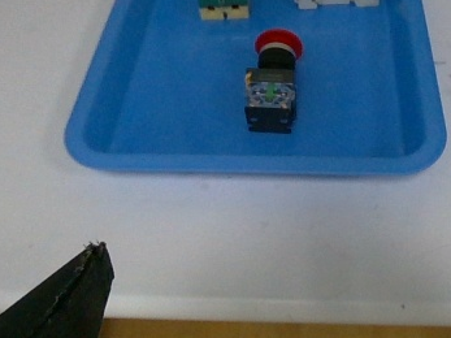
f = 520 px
Input: How far across, left or right, is the blue tray at pixel (160,100) from the jaws in millimetres? Return JSON. Use signs: + is right.
Output: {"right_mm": -94}
Input: Please estimate how far the blue tray at pixel (160,100) lies ahead of the gripper tips along its pointing axis. Report lengths in millimetres. Return JSON.
Output: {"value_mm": 308}
